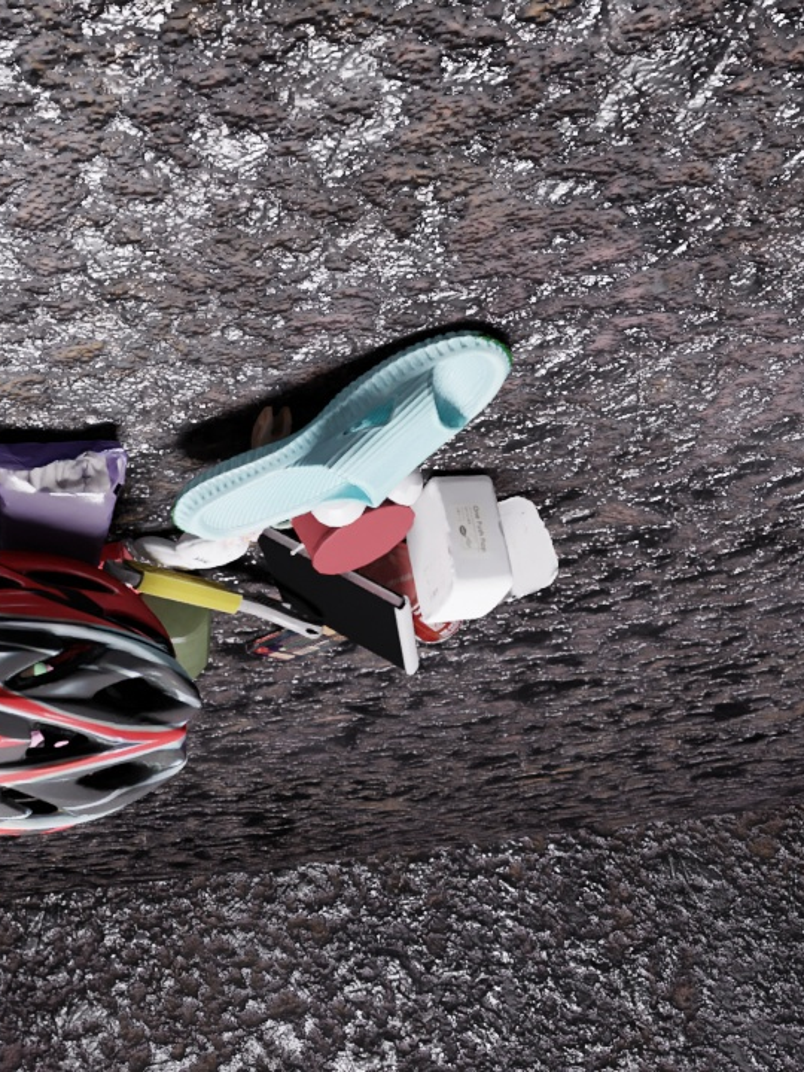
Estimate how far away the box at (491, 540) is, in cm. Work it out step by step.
Edges: (407, 549), (554, 549)
True size across the view ≈ 12.5 cm
Size in the image = 554 − 407 = 147 px
Focal length ≈ 1370 px
Depth = focal length × true size / size in the image = 1370 × 12.5 / 147 = 116.5 cm
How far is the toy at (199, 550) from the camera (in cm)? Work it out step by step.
Edges: (131, 545), (251, 545)
True size across the view ≈ 10.3 cm
Size in the image = 251 − 131 = 120 px
Depth = focal length × true size / size in the image = 1370 × 10.3 / 120 = 117.6 cm
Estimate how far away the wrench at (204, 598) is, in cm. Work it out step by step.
Edges: (113, 575), (319, 628)
True size across the view ≈ 19.3 cm
Size in the image = √((319 − 113)² + (628 − 575)²) = 213 px
Depth = focal length × true size / size in the image = 1370 × 19.3 / 213 = 124.1 cm
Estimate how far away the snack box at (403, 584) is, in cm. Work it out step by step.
Edges: (383, 555), (441, 642)
True size across the view ≈ 10.0 cm
Size in the image = √((441 − 383)² + (642 − 555)²) = 105 px
Depth = focal length × true size / size in the image = 1370 × 10.0 / 105 = 130.5 cm
